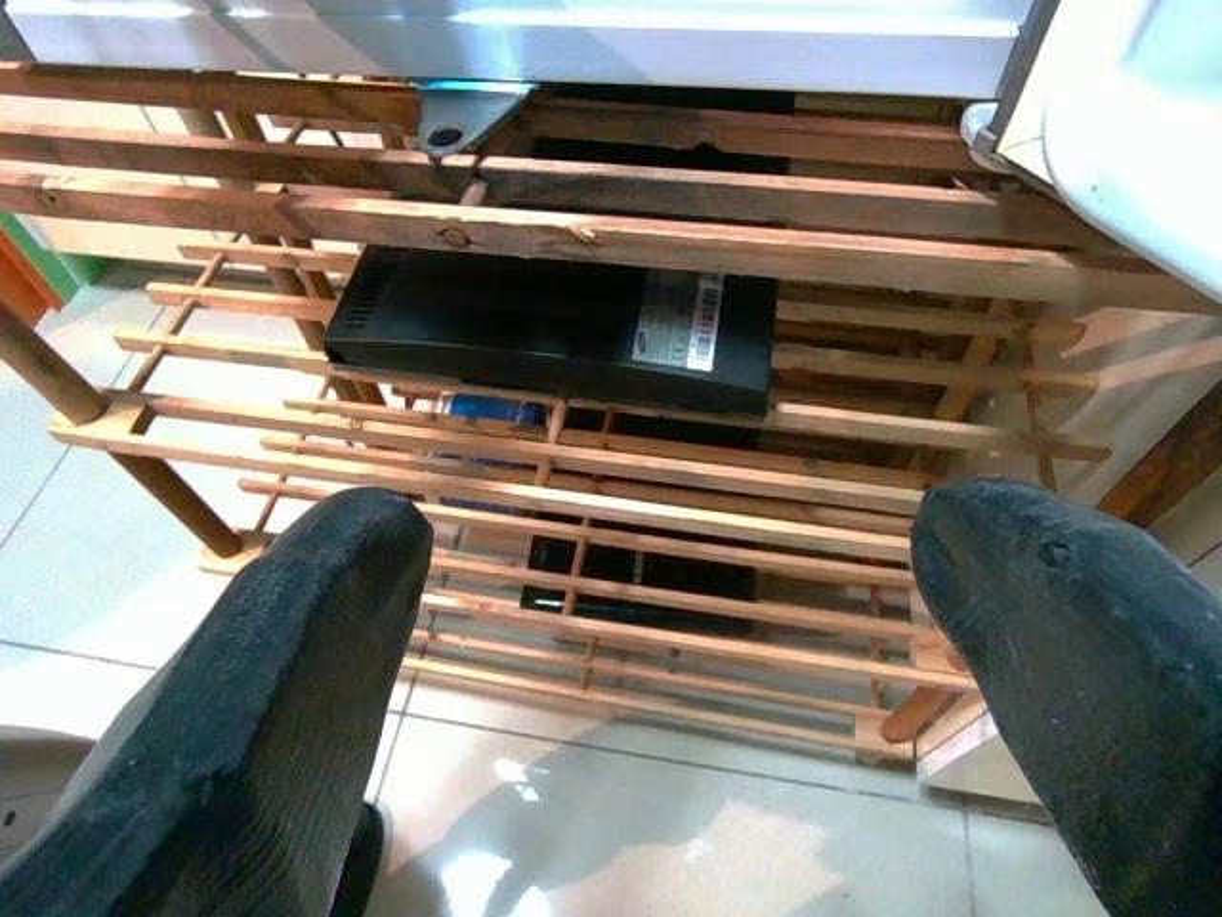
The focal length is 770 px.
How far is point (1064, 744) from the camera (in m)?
0.074
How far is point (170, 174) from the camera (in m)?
0.311
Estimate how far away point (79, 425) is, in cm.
53.7
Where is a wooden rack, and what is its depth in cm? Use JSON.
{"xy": [913, 258], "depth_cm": 24.8}
